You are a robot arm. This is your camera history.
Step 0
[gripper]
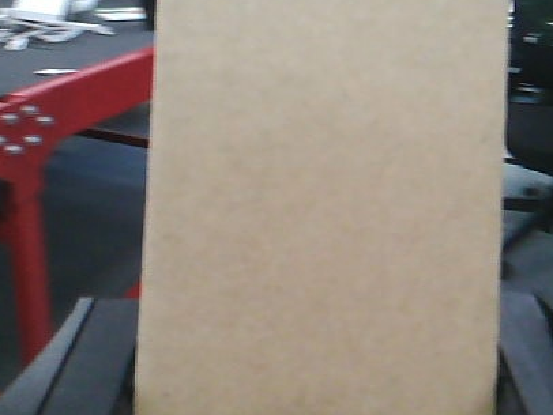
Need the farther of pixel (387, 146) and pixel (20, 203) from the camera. pixel (20, 203)
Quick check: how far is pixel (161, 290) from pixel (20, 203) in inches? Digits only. 43.3
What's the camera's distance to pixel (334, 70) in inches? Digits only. 3.5
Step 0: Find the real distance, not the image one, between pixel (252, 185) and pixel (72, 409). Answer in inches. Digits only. 1.4
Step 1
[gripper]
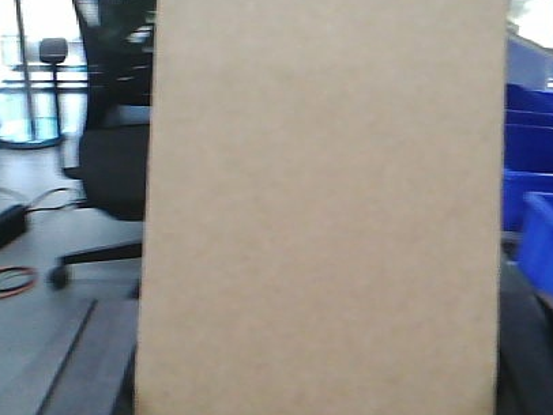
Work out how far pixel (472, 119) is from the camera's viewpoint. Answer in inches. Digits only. 3.4
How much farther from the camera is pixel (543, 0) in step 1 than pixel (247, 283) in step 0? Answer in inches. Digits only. 43.6
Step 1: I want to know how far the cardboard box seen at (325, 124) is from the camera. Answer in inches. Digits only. 3.4
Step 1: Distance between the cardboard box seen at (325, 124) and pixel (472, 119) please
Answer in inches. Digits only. 0.8
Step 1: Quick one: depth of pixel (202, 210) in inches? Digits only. 3.4
